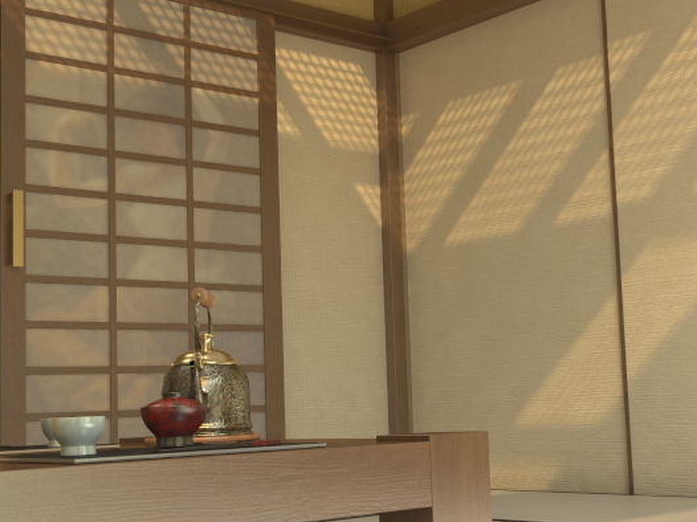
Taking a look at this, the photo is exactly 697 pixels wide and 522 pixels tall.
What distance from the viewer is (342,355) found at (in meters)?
5.76

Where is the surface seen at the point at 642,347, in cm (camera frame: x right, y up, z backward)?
(121, -36, -479)

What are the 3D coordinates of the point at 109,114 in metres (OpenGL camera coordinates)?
(-1.00, 0.61, -5.00)

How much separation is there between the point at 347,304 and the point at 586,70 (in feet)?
5.36

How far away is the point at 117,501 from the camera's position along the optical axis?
1480mm

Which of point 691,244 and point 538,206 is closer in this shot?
point 691,244

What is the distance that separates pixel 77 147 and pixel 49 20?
20.8 inches

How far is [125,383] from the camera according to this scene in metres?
4.90

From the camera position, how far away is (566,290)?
516 centimetres

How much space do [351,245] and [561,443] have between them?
58.0 inches

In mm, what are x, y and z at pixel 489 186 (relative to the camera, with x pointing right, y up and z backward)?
(673, 357, -5569)

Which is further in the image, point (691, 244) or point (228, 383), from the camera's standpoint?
point (691, 244)

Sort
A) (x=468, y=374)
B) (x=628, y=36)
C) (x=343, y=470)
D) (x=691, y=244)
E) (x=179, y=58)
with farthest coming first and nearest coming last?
(x=468, y=374), (x=179, y=58), (x=628, y=36), (x=691, y=244), (x=343, y=470)

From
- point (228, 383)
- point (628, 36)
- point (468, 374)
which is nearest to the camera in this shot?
point (228, 383)

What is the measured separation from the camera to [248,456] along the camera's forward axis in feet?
5.28

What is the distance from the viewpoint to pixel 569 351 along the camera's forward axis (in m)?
5.13

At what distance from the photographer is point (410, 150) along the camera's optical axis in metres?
6.03

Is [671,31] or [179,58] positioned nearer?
[671,31]

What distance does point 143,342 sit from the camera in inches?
196

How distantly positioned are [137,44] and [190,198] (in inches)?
27.3

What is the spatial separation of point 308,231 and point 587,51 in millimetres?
1583

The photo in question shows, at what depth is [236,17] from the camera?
5.47m

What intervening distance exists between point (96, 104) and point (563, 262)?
212 cm
